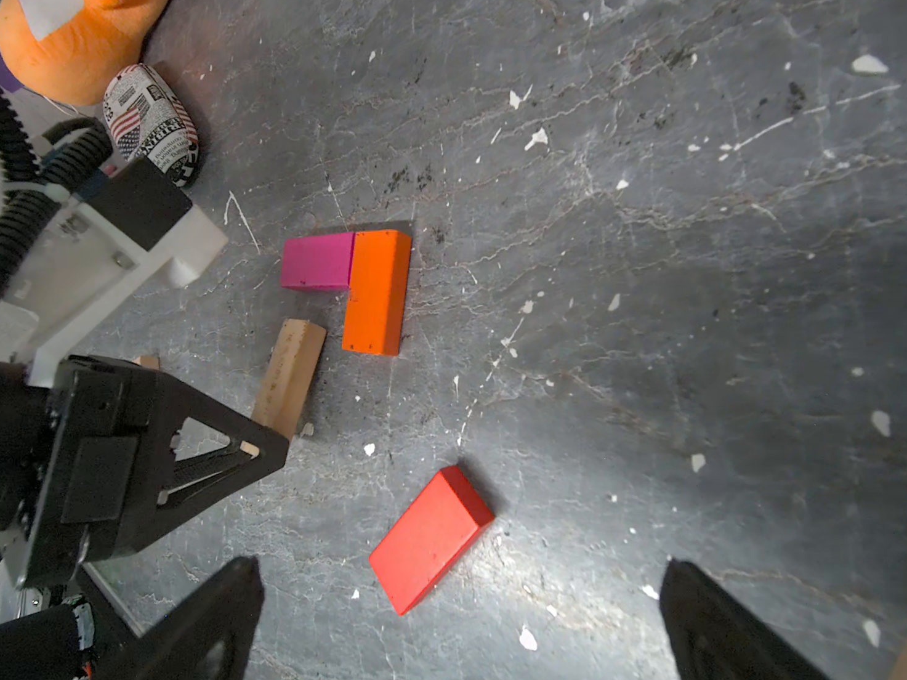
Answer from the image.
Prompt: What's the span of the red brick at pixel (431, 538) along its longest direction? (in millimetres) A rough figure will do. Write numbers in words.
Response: Sixty-six millimetres

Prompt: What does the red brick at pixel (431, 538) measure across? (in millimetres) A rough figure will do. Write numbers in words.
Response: Thirty-one millimetres

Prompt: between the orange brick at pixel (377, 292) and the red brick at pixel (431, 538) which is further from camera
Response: The orange brick

